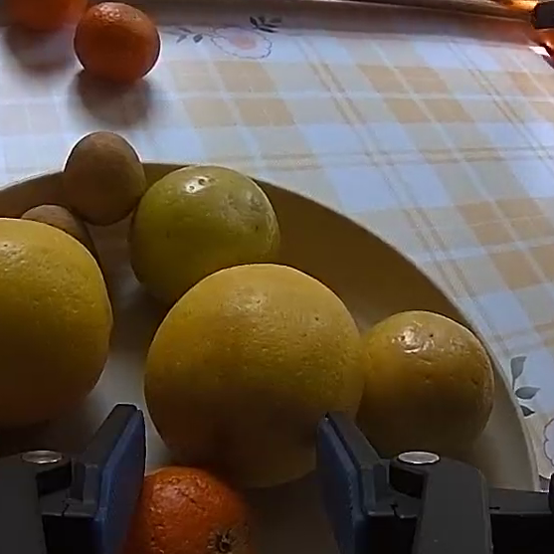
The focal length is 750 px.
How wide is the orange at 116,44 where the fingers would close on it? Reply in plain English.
1.5 in or so.
